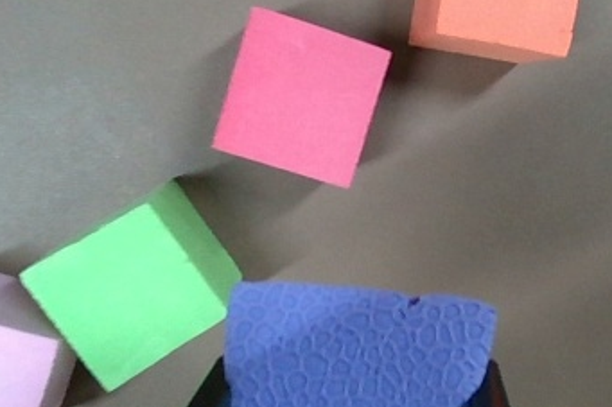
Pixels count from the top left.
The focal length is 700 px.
Tell me the distance between the camera and the pink block at pixel <298, 106>. Answer in mm. approximately 286 mm
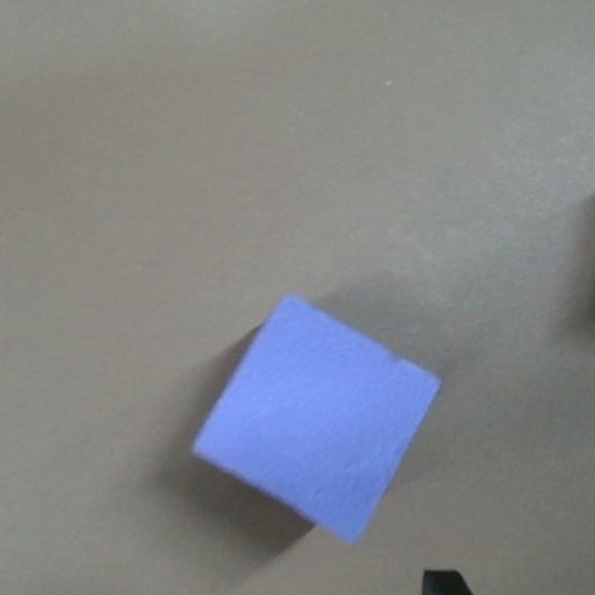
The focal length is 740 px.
Tell me the distance between the camera and the purple block at pixel <314, 419>. Answer in mm. approximately 236 mm
